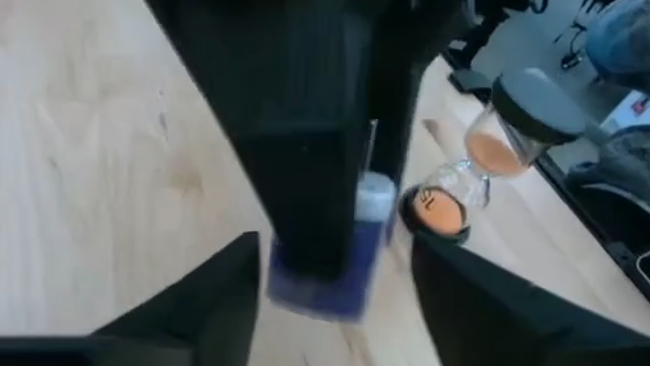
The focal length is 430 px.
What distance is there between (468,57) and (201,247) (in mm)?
585

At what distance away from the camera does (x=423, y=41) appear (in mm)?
122

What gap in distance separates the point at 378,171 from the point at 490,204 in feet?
0.690

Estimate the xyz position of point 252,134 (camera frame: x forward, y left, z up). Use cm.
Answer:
(8.6, 1.5, 1.0)

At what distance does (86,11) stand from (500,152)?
0.277 m

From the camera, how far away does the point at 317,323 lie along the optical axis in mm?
197

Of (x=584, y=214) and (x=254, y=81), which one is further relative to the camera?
(x=584, y=214)

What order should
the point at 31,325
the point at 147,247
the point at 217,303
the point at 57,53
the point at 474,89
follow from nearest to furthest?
the point at 217,303 → the point at 31,325 → the point at 147,247 → the point at 57,53 → the point at 474,89

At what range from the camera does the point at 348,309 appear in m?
0.098

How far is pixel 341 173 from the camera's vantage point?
8.4 cm

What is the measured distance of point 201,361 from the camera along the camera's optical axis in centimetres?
6.1

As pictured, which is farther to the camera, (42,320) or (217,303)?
(42,320)

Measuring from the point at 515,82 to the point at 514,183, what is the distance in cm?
14.8

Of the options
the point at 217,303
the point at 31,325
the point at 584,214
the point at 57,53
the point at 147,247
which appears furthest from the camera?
the point at 584,214

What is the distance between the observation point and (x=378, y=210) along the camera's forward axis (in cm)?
10.4

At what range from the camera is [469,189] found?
244 mm

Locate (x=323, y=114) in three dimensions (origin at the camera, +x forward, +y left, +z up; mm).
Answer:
(80, 1, 13)

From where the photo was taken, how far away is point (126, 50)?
0.268 meters

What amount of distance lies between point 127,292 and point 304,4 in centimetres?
14.8

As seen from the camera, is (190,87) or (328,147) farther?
(190,87)

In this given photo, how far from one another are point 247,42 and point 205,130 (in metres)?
0.179

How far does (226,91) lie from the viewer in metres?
0.084

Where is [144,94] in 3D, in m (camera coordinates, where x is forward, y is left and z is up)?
(0.249, 0.109, 0.053)
